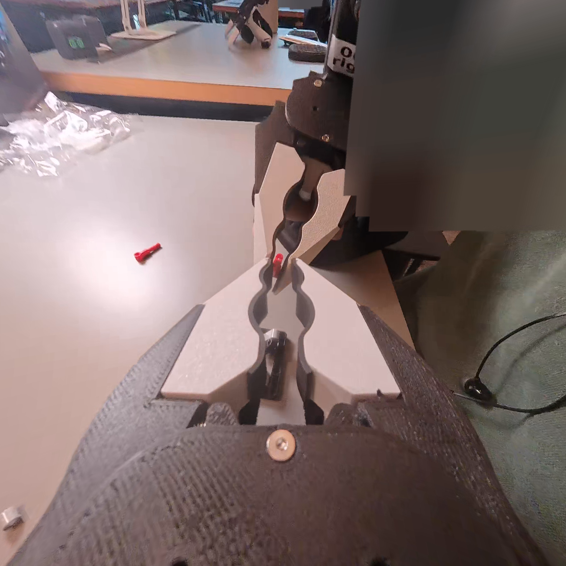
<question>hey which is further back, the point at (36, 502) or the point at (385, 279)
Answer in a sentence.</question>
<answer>The point at (385, 279) is deeper.</answer>
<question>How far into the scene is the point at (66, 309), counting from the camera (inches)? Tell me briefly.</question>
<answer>Roughly 9.0 inches from the viewpoint.</answer>
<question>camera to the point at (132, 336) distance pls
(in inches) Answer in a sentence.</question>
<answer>It's roughly 8.5 inches from the lens.</answer>
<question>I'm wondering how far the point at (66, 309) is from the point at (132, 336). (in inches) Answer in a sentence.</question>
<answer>I'd say 3.0 inches.</answer>
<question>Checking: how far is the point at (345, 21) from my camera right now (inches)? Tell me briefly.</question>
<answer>Close to 5.0 inches.</answer>
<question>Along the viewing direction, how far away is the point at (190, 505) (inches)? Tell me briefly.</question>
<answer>1.7 inches, roughly.</answer>
